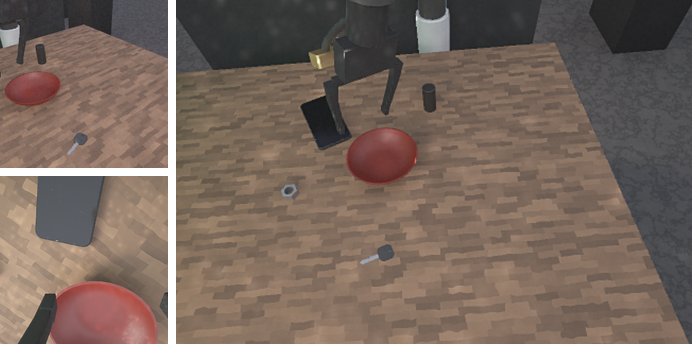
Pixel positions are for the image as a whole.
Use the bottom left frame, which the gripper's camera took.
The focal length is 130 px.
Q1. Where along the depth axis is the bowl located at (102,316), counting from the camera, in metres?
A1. Roughly 0.181 metres from the viewpoint.

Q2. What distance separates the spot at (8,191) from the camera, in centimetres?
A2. About 15.1 centimetres from the camera.

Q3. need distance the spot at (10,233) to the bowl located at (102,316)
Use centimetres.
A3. Around 17.0 centimetres.

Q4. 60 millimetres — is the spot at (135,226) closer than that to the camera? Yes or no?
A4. no

